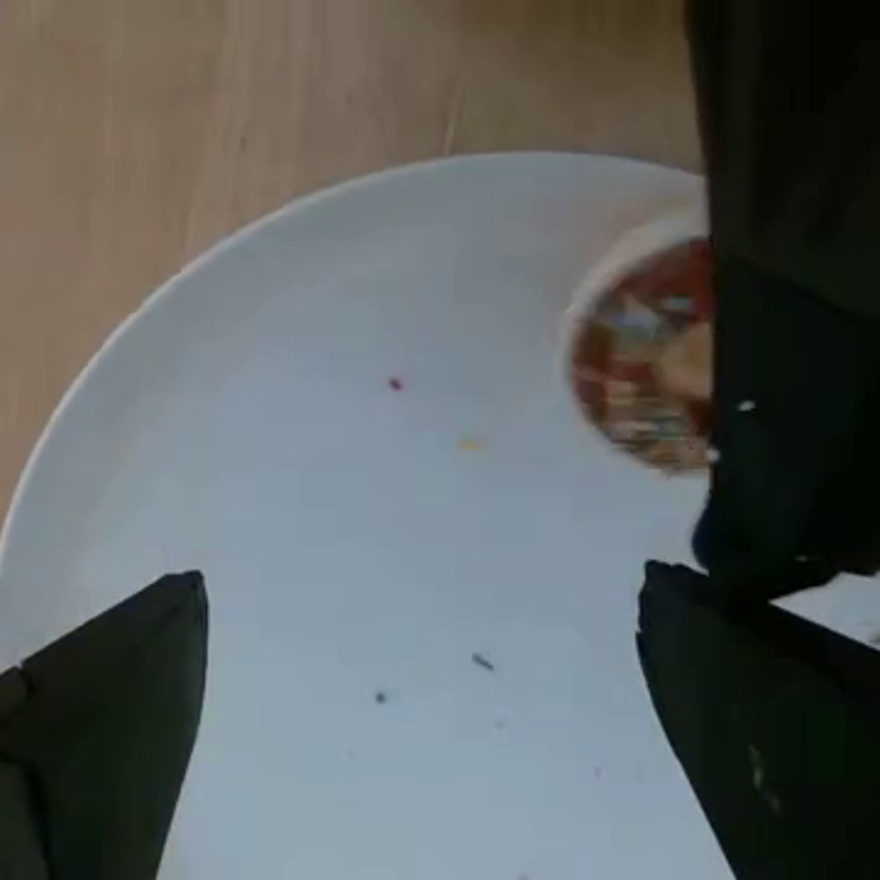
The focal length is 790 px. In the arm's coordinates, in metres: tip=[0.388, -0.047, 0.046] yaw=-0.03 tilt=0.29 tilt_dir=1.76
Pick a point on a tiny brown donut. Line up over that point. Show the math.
Tiny brown donut: at (639, 363)
Going straight down, the gripper lands at: (411, 525)
Offset right in the picture ≈ 0.041 m
Offset up in the picture ≈ 0.031 m
Picture right, in the arm's axes = (cos(yaw), sin(yaw)) = (cos(-0.03), sin(-0.03)) = (1.000, -0.030)
Picture up, in the arm's axes = (-sin(yaw), cos(yaw)) = (0.030, 1.000)
Move = offset right × picture right + offset up × picture up = 0.041 × (1.000, -0.030) + 0.031 × (0.030, 1.000) = (0.042, 0.030) m
Target = tip + move = (0.388, -0.047) + (0.042, 0.030) = (0.430, -0.017) m
Length of the move = √(0.042² + 0.030²) = 0.052 m
Already lined up (within 0.02 m)? 0.052 ≥ 0.02, so no
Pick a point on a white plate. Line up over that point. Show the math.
White plate: at (289, 441)
Going straight down, the gripper lands at: (411, 525)
Offset right in the picture ≈ -0.024 m
Offset up in the picture ≈ 0.017 m
Picture right, in the arm's axes = (cos(yaw), sin(yaw)) = (cos(-0.03), sin(-0.03)) = (1.000, -0.030)
Picture up, in the arm's axes = (-sin(yaw), cos(yaw)) = (0.030, 1.000)
Move = offset right × picture right + offset up × picture up = -0.024 × (1.000, -0.030) + 0.017 × (0.030, 1.000) = (-0.023, 0.018) m
Target = tip + move = (0.388, -0.047) + (-0.023, 0.018) = (0.365, -0.029) m
Length of the move = √((-0.023)² + 0.018²) = 0.029 m
Already lined up (within 0.02 m)? 0.029 ≥ 0.02, so no
